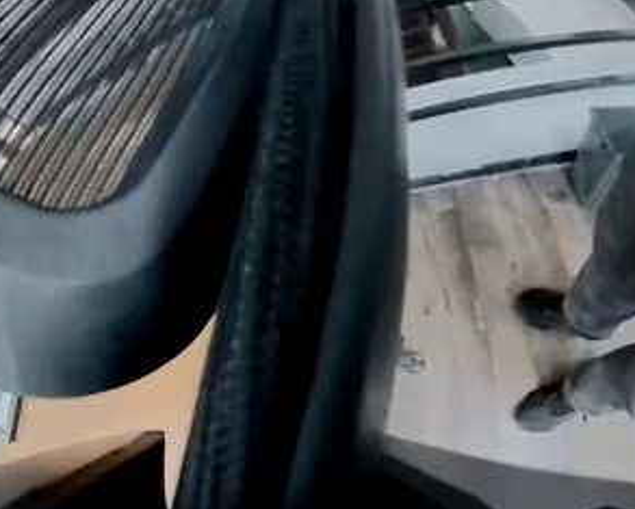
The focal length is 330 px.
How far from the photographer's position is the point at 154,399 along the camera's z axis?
30.5 cm

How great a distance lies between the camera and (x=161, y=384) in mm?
311

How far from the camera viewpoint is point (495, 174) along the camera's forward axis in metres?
1.124

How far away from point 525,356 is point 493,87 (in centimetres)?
84.7

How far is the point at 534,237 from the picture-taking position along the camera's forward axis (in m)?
1.009

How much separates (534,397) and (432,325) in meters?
0.358

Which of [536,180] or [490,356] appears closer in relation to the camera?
[490,356]

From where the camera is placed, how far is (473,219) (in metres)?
1.085

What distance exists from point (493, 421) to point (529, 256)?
50.5 cm

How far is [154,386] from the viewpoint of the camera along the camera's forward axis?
31.1cm

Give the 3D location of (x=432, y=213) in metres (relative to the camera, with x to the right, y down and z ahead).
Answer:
(0.395, -0.142, 1.132)

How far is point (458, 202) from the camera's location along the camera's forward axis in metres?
1.122

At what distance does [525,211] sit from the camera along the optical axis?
1051mm

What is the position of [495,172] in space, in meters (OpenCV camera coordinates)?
(0.629, -0.289, 1.121)

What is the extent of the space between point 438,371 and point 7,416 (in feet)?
3.395

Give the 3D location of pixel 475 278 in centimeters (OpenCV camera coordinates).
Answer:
(49.6, 6.9, 101.1)

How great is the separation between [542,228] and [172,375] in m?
1.154

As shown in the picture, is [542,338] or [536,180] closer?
[542,338]

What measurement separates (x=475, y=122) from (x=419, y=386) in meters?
0.847

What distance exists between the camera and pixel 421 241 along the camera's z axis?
110.4 cm
